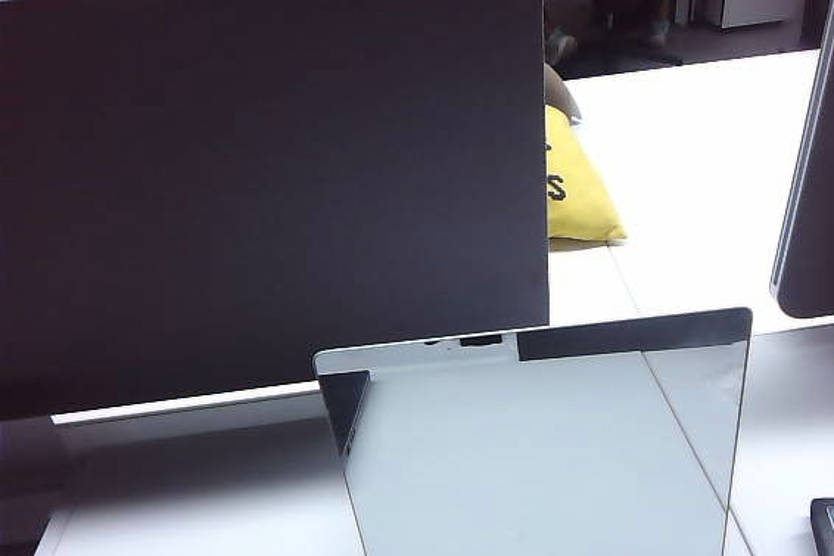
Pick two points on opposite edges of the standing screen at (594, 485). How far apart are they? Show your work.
Actual size ~ 19.4 cm
Endpoints: (354, 510), (732, 471)
Size in pixels = sqrt((732 - 354)**2 + (510 - 471)**2) = 380 px
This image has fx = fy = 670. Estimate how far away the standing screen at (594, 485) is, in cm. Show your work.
Depth = focal length * actual size / size in pixels = 670 * 19.4 / 380 = 34.2 cm
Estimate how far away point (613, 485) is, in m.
0.345
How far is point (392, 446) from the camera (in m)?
0.323
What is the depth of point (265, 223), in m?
0.497
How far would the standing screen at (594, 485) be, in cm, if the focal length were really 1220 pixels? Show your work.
Depth = focal length * actual size / size in pixels = 1220 * 19.4 / 380 = 62.3 cm
